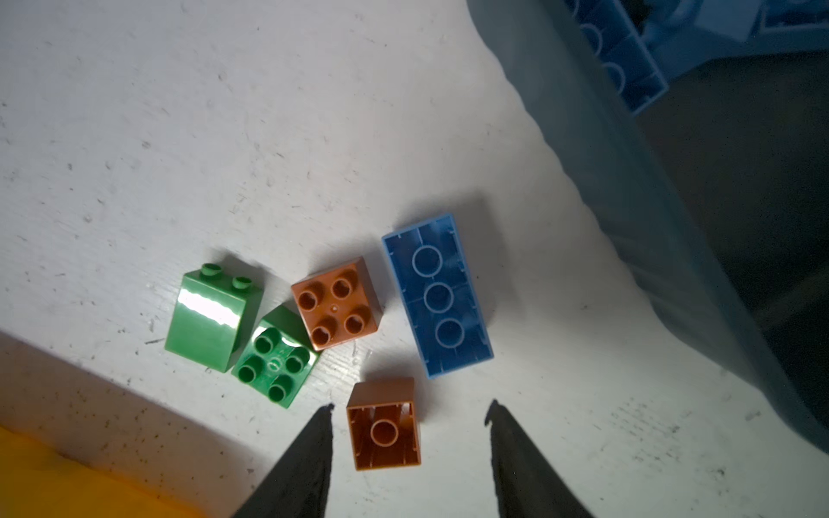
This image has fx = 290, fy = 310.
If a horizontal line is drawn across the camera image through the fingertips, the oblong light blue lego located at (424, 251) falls above it.
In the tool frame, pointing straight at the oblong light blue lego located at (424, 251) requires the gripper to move up.
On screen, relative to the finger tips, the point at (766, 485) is lower.
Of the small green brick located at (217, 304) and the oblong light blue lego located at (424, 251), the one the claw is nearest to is the oblong light blue lego.
